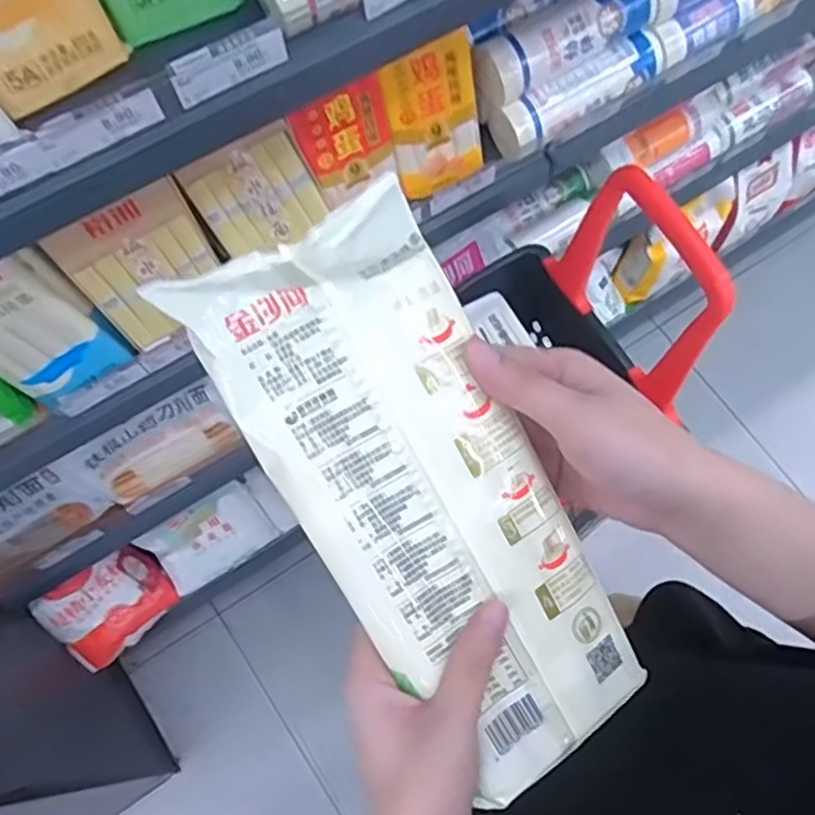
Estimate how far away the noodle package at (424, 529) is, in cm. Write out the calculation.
Endpoints: (257, 252), (583, 741)
Actual size ≈ 27.6 cm
Size in the image = √((583 − 257)² + (741 − 252)²) = 588 px
Focal length ≈ 710 px
Depth = focal length × actual size ÷ size in the image = 710 × 27.6 ÷ 588 = 33.3 cm
